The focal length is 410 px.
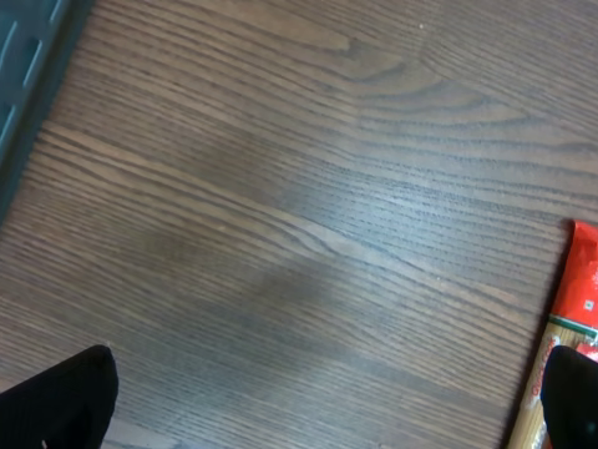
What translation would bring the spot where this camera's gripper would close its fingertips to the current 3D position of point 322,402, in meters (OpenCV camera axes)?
(0.011, 0.082, 0.169)

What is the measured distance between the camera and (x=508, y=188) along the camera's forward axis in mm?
266

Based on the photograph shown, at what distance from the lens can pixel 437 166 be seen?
10.46 inches

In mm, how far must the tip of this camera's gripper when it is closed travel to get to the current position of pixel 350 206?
178

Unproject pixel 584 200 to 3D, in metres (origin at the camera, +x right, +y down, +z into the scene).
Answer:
(0.198, -0.017, 0.267)

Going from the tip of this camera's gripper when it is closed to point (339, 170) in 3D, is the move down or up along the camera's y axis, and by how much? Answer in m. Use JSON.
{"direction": "up", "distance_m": 0.070}

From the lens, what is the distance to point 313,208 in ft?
0.868

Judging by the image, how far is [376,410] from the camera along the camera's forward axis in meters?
0.264

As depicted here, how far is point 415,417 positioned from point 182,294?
17.3 centimetres

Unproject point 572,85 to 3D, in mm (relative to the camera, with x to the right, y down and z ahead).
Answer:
(189, -96, 267)

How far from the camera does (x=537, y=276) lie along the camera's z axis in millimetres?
266

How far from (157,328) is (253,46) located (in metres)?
0.192

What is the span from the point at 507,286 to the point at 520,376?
0.204ft

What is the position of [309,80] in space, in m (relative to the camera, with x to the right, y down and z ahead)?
(0.007, -0.094, 0.265)

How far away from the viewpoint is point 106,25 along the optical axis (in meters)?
0.264

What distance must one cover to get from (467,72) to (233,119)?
0.525 feet

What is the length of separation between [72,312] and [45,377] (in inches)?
8.29

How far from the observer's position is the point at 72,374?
0.261ft

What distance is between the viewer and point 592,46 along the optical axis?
26.8cm

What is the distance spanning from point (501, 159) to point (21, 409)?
0.280m

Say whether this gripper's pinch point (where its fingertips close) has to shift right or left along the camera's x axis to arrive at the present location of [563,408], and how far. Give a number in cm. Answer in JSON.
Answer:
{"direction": "right", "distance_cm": 5.0}

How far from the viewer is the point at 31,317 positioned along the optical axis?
10.33 inches
